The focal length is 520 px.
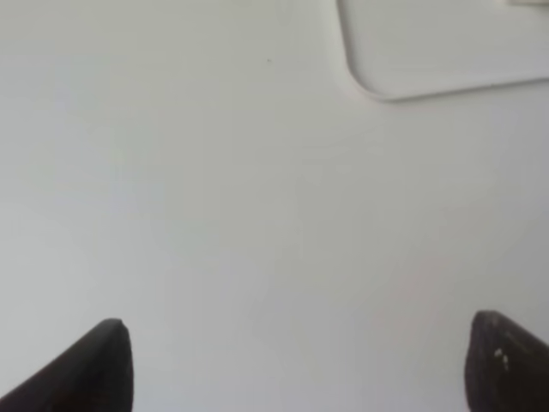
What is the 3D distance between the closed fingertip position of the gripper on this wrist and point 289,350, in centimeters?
24.5

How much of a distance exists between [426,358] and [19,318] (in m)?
0.281

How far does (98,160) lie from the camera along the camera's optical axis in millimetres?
384

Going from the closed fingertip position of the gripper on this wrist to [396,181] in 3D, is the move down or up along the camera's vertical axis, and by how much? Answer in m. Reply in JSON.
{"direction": "up", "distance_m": 0.051}

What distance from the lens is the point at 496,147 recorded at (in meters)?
0.389

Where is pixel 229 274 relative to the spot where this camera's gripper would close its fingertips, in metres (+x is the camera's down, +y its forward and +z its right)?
(0.016, 0.246, -0.039)

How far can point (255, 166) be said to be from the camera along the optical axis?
386 mm

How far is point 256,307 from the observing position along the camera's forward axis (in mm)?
365

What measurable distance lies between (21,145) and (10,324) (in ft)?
0.419

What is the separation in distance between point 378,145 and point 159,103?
16.7cm

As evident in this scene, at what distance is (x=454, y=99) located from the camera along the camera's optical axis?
0.396 meters

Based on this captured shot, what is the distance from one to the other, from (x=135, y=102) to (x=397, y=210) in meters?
0.210

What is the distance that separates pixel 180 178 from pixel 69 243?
90mm

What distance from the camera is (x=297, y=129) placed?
1.284ft

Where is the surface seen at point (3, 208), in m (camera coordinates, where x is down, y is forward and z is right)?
(-0.001, 0.375, -0.197)

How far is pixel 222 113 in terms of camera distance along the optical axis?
393mm

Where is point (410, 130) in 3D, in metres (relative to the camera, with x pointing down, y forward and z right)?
(-0.060, 0.391, 0.098)

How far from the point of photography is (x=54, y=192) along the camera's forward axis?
14.89 inches

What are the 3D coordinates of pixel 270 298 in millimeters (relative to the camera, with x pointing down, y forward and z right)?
(62, 367, -6)

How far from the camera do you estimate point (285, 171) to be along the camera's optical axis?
385mm

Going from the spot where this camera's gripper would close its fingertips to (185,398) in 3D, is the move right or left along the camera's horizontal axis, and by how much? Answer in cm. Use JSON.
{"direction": "left", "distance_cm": 6.7}
